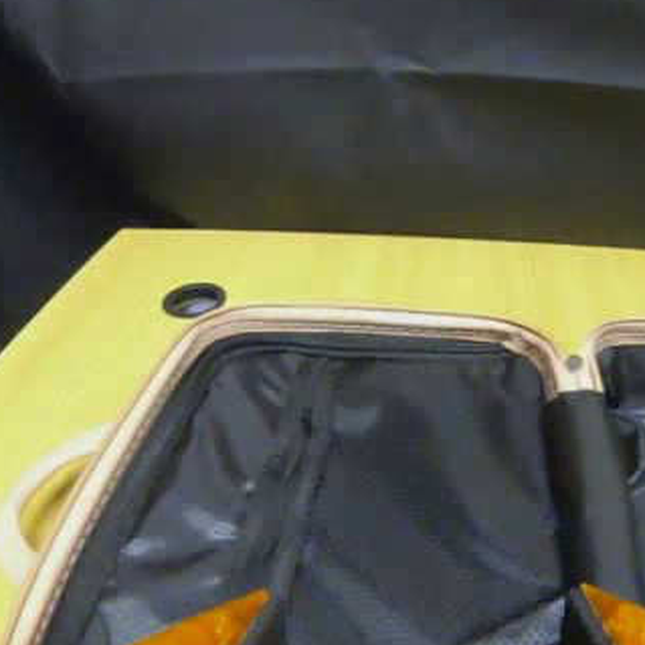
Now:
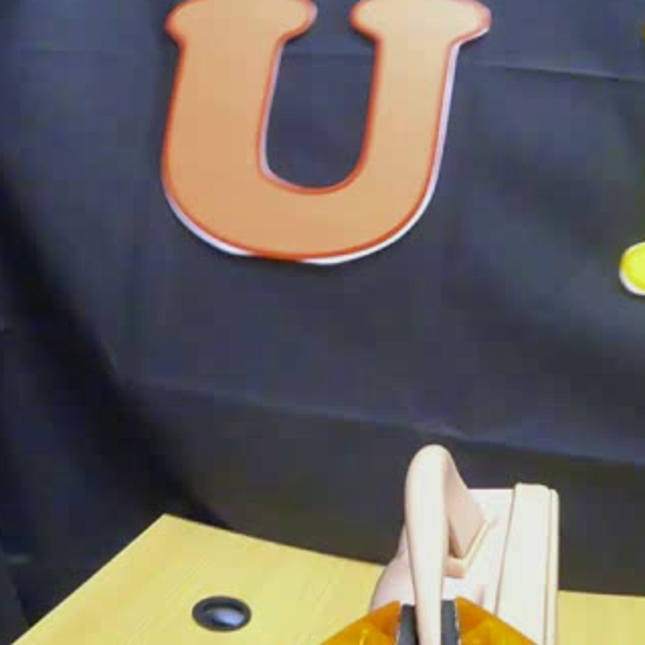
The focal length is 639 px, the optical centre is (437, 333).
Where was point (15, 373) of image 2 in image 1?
out of view
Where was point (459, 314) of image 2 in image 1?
out of view
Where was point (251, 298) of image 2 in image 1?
out of view
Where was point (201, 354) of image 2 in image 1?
[144, 48]
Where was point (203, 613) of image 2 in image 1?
[173, 305]
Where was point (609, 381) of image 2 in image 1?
[569, 14]
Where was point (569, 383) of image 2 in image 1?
[528, 18]
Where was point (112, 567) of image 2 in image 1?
[70, 286]
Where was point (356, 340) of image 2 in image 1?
[305, 0]
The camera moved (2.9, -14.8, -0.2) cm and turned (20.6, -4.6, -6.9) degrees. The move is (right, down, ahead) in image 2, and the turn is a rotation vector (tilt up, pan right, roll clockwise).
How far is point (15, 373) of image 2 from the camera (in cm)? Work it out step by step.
Match in image 1: out of view, so can't triangulate
Depth by eye ≈ 58.9 cm
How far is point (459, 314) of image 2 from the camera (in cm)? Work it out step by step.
Match in image 1: out of view, so can't triangulate
Depth by eye ≈ 53.8 cm
